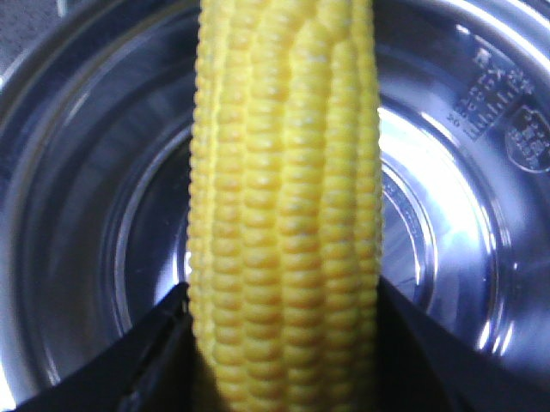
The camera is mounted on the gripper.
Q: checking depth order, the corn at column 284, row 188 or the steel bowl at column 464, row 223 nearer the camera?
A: the corn
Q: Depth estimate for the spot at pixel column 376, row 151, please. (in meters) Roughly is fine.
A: about 0.10 meters
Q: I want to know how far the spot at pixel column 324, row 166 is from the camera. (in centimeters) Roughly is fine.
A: about 9 centimeters
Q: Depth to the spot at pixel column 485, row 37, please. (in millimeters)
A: about 157 millimeters
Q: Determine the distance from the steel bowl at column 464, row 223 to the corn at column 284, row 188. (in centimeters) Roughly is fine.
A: about 14 centimeters
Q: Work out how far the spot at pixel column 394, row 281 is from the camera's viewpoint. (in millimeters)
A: about 205 millimeters
